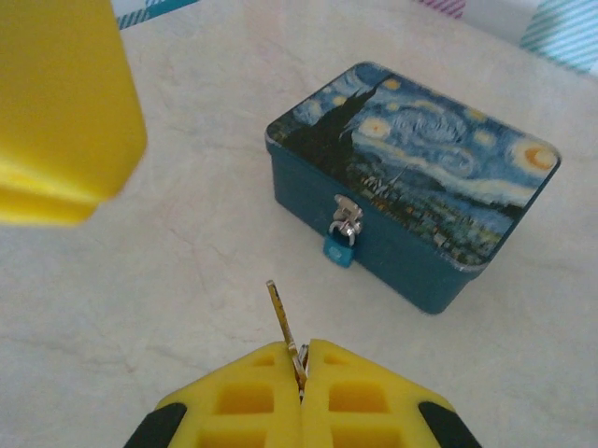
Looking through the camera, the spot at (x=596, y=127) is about thirty-seven centimetres away.
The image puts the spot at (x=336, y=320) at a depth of twenty-six centimetres.
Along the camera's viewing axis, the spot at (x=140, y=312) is twenty-seven centimetres out.
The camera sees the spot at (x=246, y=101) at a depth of forty-one centimetres.
